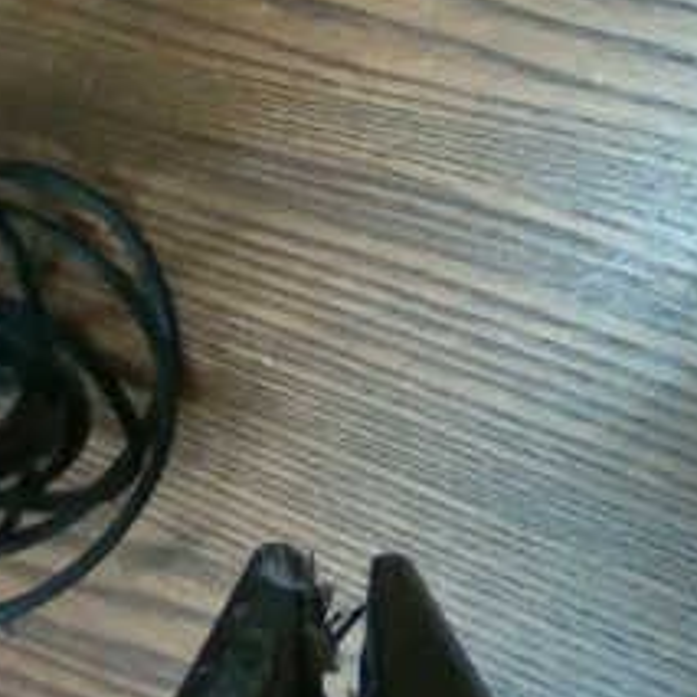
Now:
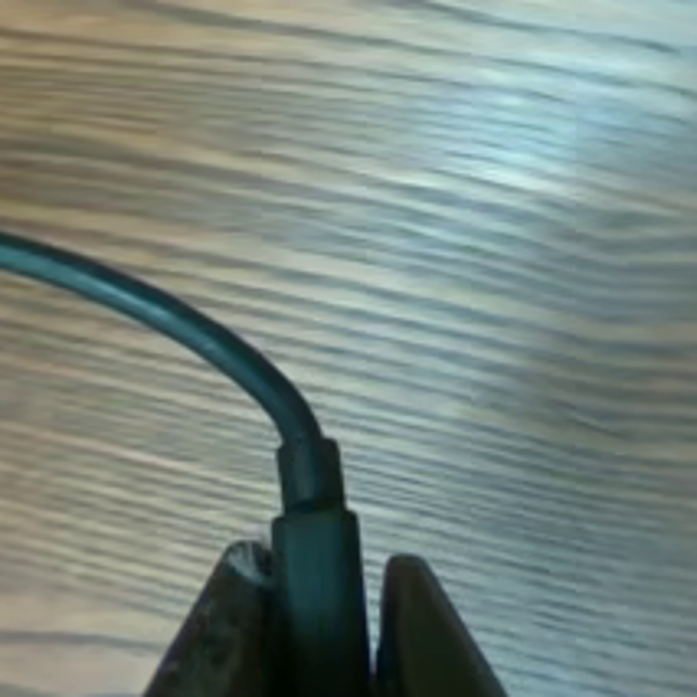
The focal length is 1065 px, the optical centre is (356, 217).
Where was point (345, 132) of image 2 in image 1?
[682, 206]
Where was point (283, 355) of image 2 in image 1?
[588, 417]
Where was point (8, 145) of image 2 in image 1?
[339, 174]
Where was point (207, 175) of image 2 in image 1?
[534, 229]
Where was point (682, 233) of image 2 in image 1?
out of view
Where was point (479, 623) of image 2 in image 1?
out of view
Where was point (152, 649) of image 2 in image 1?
hidden
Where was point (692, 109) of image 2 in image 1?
out of view
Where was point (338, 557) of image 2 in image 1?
on the gripper
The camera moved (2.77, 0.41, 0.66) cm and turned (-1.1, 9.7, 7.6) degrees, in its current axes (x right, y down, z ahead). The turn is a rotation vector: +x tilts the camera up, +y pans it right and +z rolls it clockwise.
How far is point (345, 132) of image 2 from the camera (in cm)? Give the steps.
In image 1: (682, 206)
Lens distortion: small
With the camera's turn undone = (682, 206) rotated by (1.1, -9.7, -7.6) degrees = (488, 156)
Disparity in x = 488 − 345 = 143 px
Pixels from centre = 488 − 356 = 132 px
Depth = (focal length × move right − pixels from centre × move ahead) / disparity = (1065 × 2.77 − 132 × 0.66) / 143 = (2950.05 − 87.12) / 143 = 2862.93 / 143 = 20.0 cm
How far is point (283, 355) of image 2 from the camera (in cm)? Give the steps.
In image 1: (588, 417)
Lens distortion: small
With the camera's turn undone = (588, 417) rotated by (1.1, -9.7, -7.6) degrees = (426, 372)
Disparity in x = 426 − 283 = 143 px
Pixels from centre = 426 − 356 = 70 px
Depth = (focal length × move right − pixels from centre × move ahead) / disparity = (1065 × 2.77 − 70 × 0.66) / 143 = (2950.05 − 46.2) / 143 = 2903.85 / 143 = 20.3 cm
